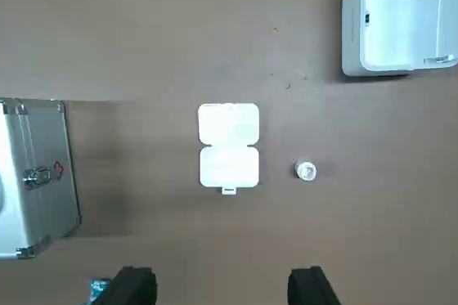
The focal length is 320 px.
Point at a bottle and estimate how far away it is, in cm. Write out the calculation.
Pixel: (306, 170)
Edge pixels: (294, 171), (316, 171)
Apparent span = 316 − 294 = 22 px
Actual span ≈ 3.9 cm
Distance = focal length × actual span / apparent span = 320 × 3.9 / 22 = 56.7 cm
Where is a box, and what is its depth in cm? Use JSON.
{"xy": [230, 146], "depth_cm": 59.1}
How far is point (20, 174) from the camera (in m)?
0.473
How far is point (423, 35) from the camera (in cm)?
52.5
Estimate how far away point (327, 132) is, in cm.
59.5
